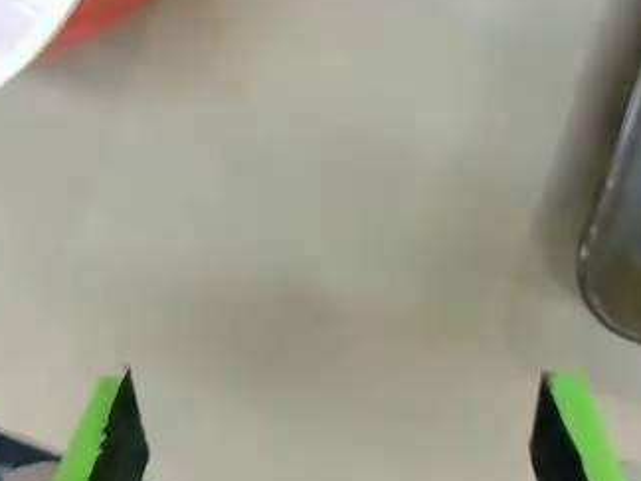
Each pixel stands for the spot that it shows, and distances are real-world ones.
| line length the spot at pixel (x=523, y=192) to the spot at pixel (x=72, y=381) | 7.1 inches. |
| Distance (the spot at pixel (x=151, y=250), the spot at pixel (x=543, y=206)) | 5.3 inches. |
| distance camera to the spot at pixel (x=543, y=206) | 9.2 inches. |
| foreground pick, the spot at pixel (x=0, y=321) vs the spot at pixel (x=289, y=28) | The spot at pixel (x=289, y=28). |
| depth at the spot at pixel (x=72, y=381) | 10.4 inches. |
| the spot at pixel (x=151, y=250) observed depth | 9.7 inches. |
